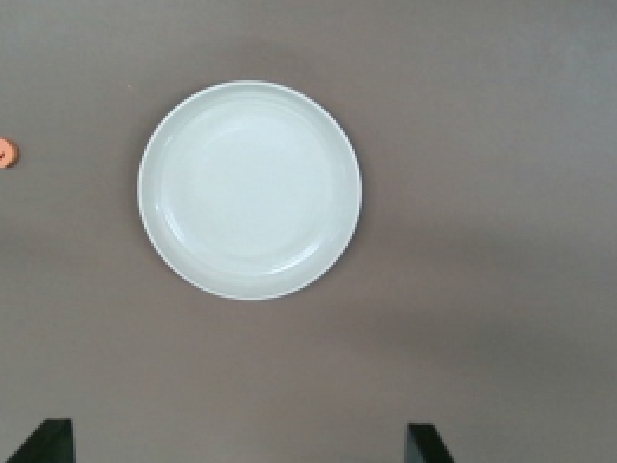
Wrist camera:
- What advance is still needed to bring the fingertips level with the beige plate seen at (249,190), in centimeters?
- Estimated 36.5 cm.
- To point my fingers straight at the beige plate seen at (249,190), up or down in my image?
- Up, in the image.
